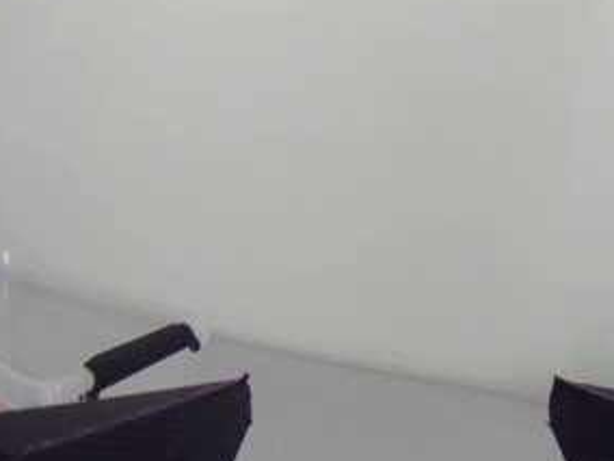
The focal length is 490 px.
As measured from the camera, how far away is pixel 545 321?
73.0cm

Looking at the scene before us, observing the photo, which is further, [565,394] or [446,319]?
[446,319]

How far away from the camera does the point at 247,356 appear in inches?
30.03

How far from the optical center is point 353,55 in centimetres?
74.6

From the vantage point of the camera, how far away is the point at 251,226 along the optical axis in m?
0.804

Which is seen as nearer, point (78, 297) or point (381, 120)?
point (381, 120)

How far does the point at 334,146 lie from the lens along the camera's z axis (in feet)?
2.516

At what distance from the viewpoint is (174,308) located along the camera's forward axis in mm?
845

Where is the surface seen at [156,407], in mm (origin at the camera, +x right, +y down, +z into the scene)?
(-26, 29, 76)

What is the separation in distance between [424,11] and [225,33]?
1.073ft

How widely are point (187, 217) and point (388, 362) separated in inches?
16.36

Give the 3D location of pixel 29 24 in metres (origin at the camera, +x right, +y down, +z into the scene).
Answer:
(-0.600, -0.426, 0.847)

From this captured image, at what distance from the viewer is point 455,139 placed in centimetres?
73.2

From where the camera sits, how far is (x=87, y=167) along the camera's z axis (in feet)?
2.789

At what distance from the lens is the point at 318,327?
0.800 metres

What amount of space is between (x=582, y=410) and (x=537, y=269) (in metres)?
0.716

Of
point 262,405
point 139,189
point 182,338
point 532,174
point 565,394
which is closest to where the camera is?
point 565,394

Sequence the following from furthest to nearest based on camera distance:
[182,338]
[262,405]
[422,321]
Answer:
[422,321]
[262,405]
[182,338]

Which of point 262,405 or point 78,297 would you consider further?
point 78,297

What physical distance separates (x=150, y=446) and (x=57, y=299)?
2.953ft

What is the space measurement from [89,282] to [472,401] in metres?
0.713

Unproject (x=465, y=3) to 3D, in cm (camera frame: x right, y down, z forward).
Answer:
(23.9, -37.2, 70.5)

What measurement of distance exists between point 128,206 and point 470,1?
26.43 inches
